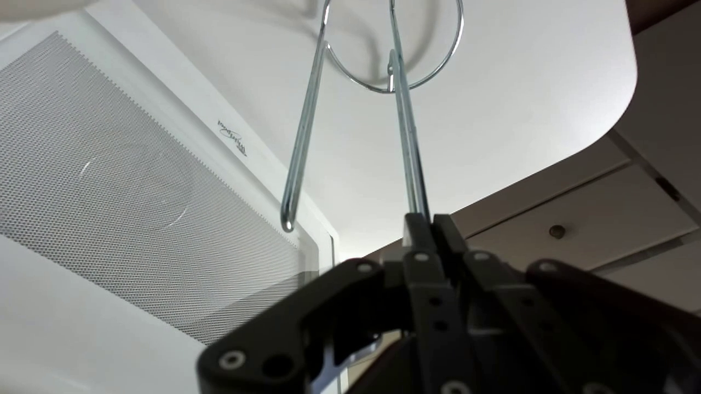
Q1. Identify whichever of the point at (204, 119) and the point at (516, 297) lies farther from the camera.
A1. point at (204, 119)

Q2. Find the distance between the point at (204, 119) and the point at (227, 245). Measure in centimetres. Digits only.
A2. 11.1

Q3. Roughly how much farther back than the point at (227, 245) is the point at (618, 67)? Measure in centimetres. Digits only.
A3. 7.0

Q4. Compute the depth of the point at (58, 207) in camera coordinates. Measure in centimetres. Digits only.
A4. 21.6

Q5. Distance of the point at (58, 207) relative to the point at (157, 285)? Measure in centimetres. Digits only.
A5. 7.1

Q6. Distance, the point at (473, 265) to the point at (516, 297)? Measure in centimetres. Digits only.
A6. 2.5

